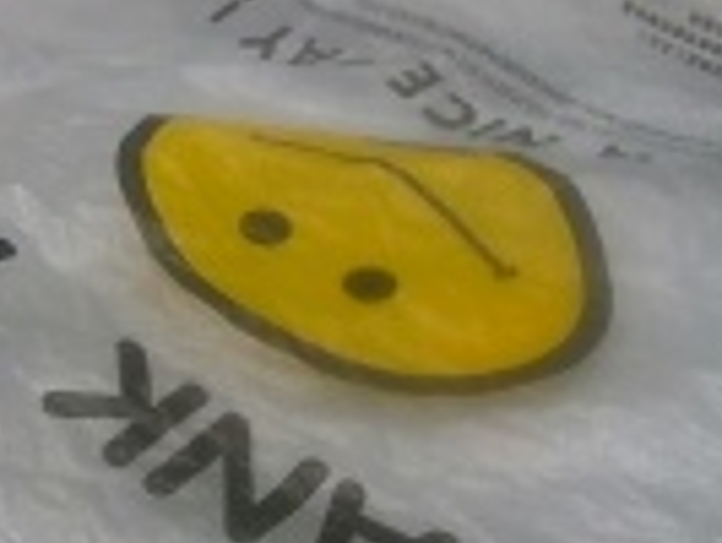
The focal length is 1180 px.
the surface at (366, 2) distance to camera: 39.3 centimeters
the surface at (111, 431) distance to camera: 23.1 centimeters
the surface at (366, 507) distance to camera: 21.8 centimeters
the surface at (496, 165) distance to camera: 29.9 centimeters
